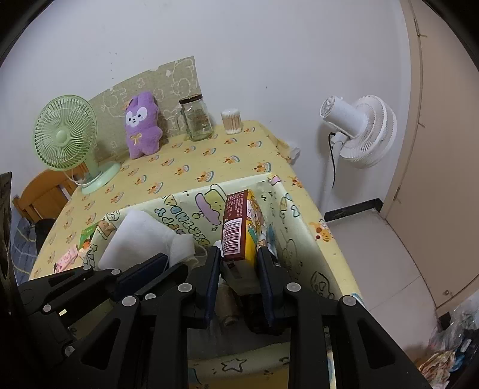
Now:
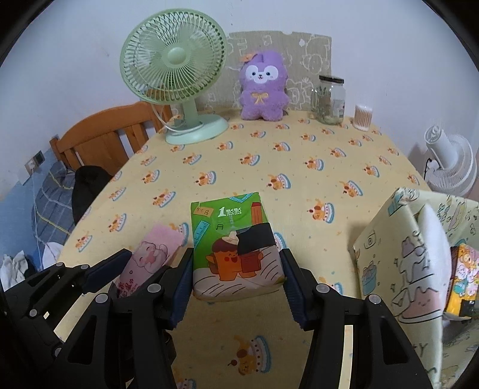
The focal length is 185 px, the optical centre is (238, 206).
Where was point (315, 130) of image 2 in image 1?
[178, 153]
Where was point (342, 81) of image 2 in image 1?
[200, 96]
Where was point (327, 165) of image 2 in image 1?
[165, 185]
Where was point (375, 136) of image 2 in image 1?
[244, 134]
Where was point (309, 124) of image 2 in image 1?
[178, 148]
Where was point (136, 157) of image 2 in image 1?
[64, 209]
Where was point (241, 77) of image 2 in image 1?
[124, 124]
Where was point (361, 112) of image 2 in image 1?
[226, 117]
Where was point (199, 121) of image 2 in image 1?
[99, 171]
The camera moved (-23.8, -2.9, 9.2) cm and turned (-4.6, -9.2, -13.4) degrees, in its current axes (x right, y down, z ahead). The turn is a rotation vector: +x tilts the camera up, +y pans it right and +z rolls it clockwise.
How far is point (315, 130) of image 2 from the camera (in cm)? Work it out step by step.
Same point in image 1: (178, 153)
Lens distortion: too large to triangulate
Depth by eye ~ 40.4 cm
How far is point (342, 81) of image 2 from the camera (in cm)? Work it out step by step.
Same point in image 1: (200, 96)
Lens distortion: too large to triangulate
Depth by eye ~ 34.3 cm
